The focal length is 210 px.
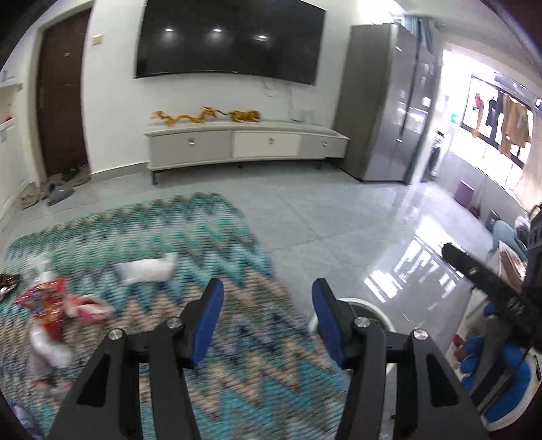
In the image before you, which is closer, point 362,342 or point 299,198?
point 362,342

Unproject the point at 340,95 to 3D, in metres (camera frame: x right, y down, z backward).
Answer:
(0.773, -1.407, -1.790)

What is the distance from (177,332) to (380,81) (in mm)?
2119

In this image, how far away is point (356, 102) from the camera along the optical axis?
1.64m

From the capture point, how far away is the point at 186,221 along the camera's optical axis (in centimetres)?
35.3

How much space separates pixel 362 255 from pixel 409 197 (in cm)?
141.5

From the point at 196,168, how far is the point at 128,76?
40.01 inches

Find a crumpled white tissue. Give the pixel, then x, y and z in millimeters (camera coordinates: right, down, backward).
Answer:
(146, 269), at (-154, 52, -227)

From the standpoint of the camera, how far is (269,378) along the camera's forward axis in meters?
0.17

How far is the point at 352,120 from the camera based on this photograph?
1.77m

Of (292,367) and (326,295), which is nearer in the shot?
(326,295)

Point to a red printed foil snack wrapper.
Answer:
(47, 301)

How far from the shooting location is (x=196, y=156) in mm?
1399

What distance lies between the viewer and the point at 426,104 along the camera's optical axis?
1.55 meters

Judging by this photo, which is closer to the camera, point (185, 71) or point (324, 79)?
point (185, 71)

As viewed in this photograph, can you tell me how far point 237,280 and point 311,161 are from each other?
6.900ft

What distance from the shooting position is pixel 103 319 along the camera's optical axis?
0.574 ft

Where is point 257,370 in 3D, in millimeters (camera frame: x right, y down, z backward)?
(-11, 149, -181)

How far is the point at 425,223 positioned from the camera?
4.980 feet

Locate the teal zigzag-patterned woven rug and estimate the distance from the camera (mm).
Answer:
(210, 237), 329 mm
